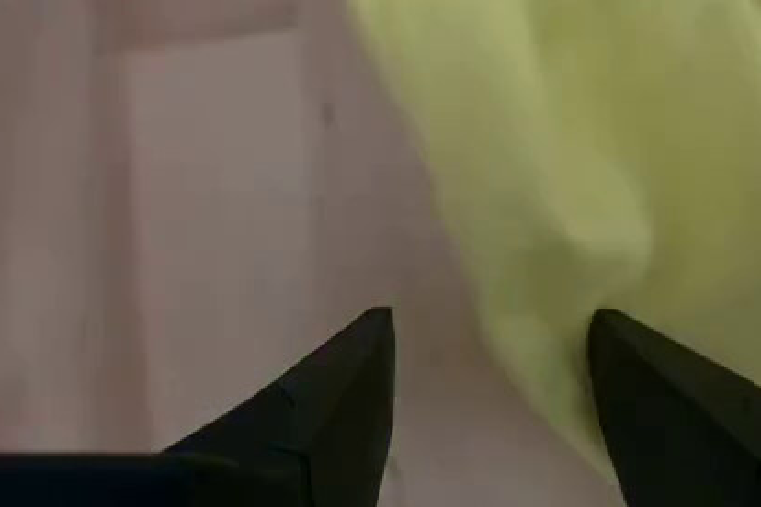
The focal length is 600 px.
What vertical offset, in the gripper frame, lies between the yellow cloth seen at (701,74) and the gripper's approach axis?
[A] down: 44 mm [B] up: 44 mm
B
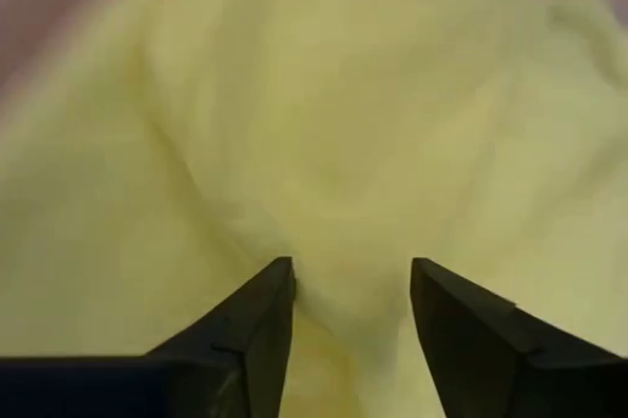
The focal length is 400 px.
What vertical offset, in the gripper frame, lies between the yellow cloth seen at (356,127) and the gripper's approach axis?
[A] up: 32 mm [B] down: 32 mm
A
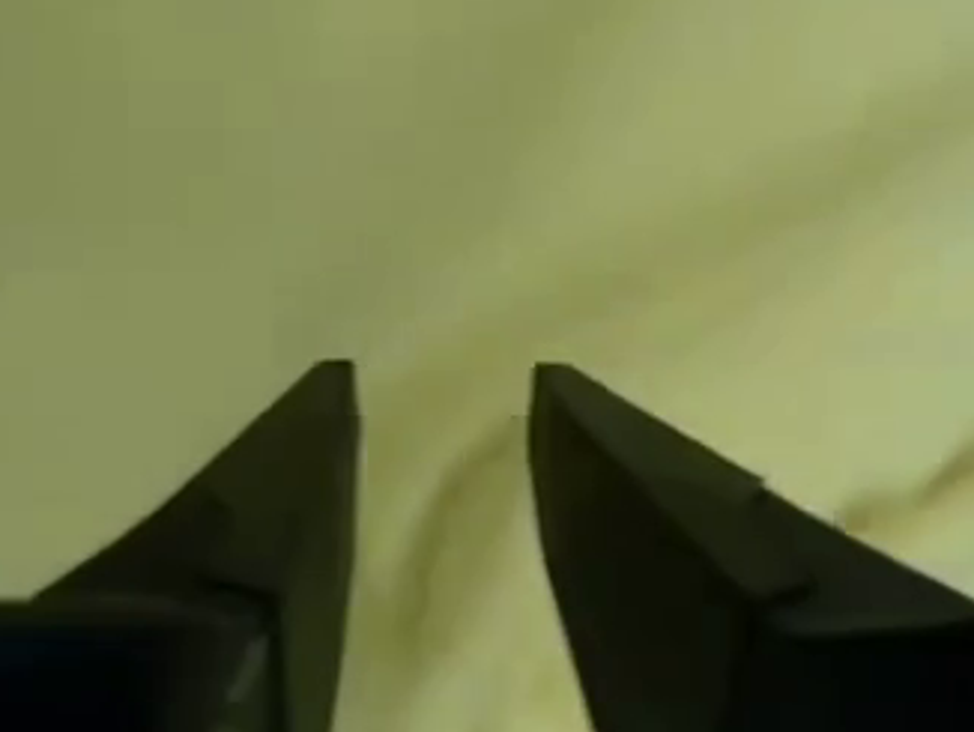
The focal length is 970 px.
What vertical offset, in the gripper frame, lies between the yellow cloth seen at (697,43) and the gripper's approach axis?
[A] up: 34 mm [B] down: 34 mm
A
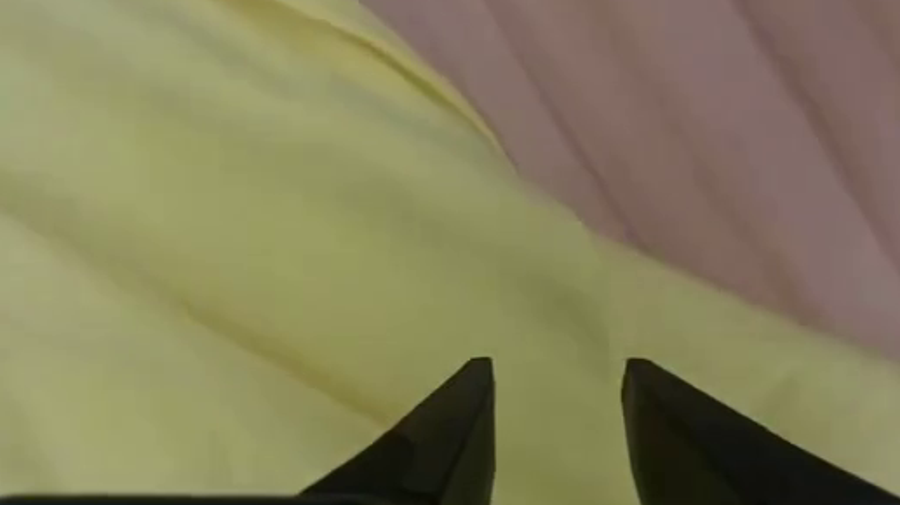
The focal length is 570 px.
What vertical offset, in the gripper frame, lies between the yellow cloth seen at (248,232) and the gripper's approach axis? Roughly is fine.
up: 18 mm
